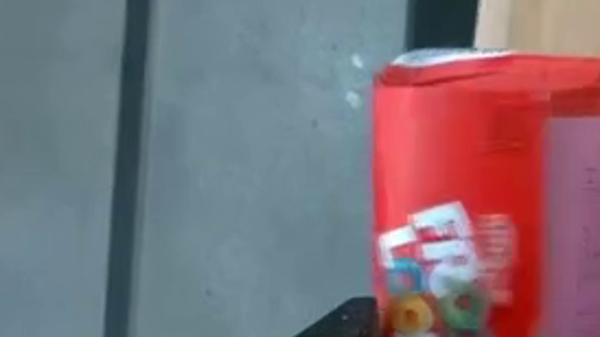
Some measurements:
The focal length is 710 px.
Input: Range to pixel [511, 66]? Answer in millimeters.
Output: Roughly 94 mm.
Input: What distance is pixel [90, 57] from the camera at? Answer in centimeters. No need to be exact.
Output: Roughly 175 cm.
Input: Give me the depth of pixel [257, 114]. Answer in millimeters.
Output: Roughly 1502 mm.
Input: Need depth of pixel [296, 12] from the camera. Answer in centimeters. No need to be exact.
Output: Roughly 144 cm.
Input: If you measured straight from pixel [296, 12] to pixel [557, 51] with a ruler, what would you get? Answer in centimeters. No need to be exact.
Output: Roughly 126 cm.
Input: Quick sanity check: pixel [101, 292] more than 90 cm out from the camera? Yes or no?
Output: Yes.
